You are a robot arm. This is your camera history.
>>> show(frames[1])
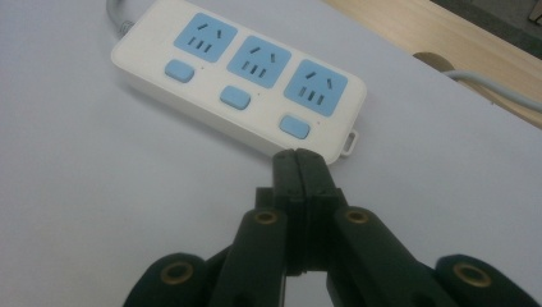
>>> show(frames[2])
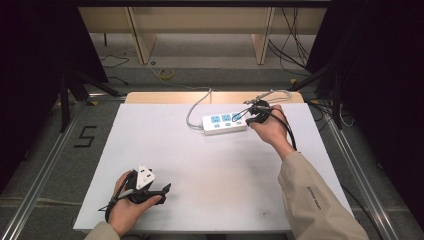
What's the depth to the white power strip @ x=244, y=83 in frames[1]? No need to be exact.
18 centimeters

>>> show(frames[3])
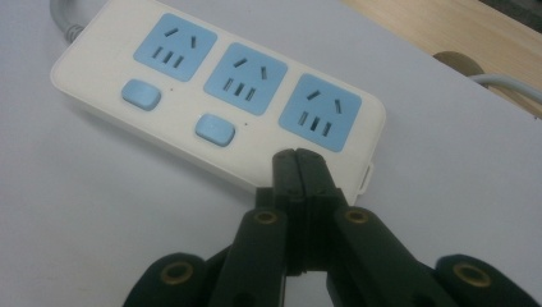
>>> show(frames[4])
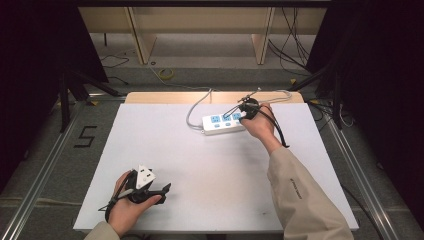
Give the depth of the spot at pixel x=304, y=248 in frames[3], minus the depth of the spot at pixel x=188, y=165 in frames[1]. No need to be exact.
-11 centimeters

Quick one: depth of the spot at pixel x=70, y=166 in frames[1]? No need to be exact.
19 centimeters

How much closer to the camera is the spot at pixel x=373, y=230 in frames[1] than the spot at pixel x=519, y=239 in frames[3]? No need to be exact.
9 centimeters

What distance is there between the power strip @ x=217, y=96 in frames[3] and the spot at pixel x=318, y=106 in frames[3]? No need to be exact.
5 centimeters

